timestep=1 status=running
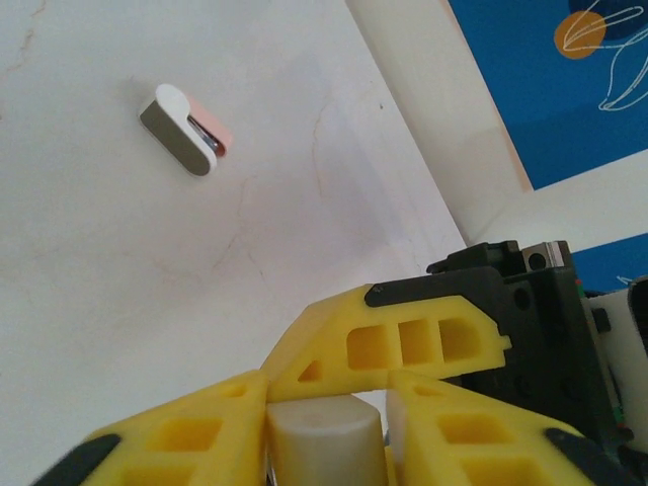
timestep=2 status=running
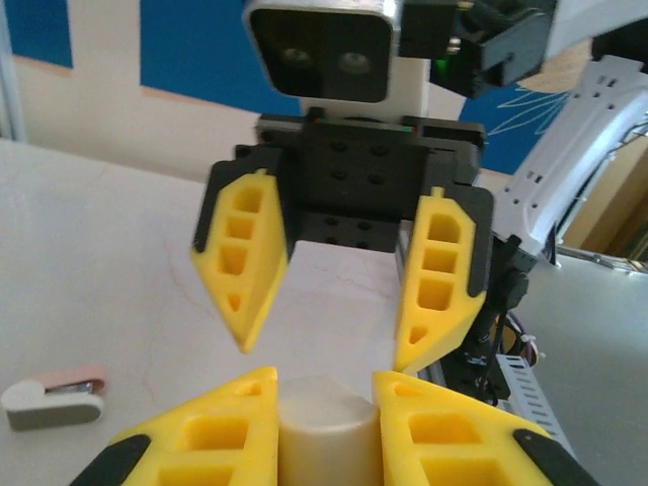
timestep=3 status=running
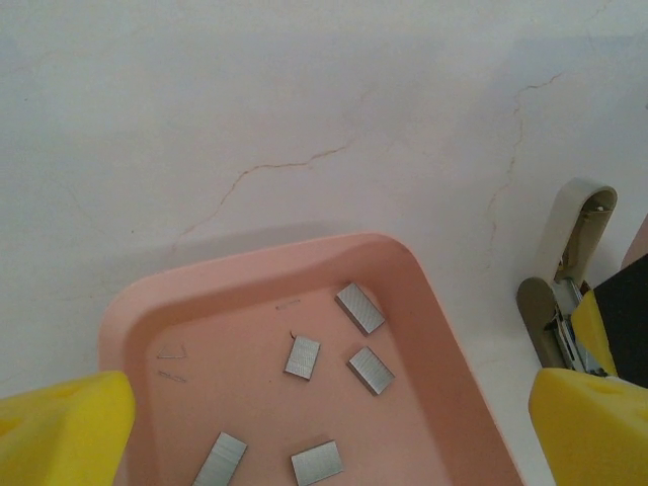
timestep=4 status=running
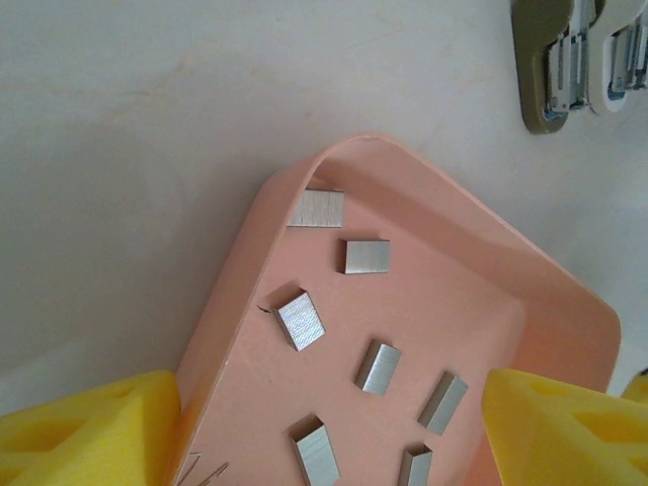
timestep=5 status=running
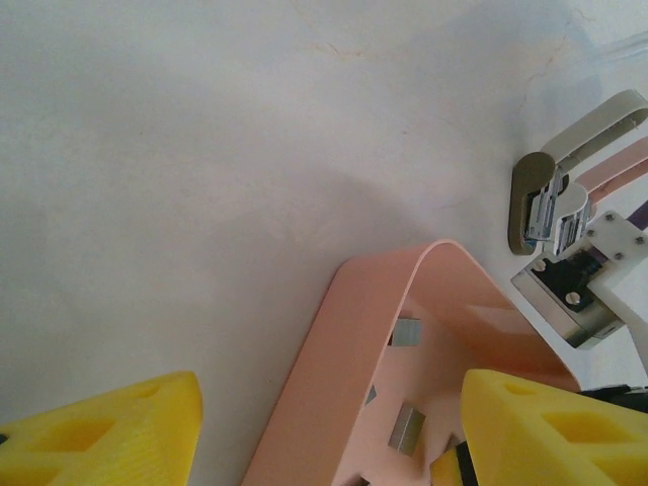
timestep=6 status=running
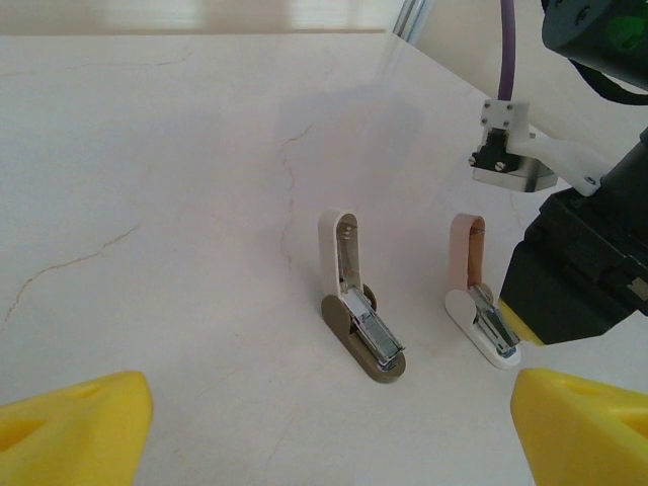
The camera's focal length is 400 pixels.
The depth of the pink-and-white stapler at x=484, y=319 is 0.285 m.
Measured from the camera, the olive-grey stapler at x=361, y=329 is 0.247 m away.
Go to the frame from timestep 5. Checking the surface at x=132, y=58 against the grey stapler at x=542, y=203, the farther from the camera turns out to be the grey stapler at x=542, y=203.
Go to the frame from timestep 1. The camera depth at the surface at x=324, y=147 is 0.451 m.
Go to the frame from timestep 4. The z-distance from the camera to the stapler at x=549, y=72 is 0.178 m.
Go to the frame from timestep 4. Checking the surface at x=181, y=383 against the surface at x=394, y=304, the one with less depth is the surface at x=181, y=383.
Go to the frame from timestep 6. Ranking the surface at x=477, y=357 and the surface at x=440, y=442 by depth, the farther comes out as the surface at x=477, y=357.
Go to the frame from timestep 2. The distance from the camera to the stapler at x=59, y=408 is 0.292 m.
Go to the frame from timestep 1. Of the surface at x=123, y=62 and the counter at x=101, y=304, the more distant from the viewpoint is the surface at x=123, y=62.
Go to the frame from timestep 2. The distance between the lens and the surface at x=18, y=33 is 0.642 m.
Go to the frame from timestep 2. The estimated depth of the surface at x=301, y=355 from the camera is 0.419 m.
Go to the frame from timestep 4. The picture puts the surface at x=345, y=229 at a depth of 0.147 m.
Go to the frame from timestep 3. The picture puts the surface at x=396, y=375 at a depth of 0.193 m.
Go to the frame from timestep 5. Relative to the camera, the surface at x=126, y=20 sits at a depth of 0.111 m.
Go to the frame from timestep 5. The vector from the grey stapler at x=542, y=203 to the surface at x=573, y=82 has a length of 0.167 m.
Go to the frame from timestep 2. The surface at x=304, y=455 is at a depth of 0.061 m.
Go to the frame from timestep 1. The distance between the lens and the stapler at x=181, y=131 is 0.275 m.
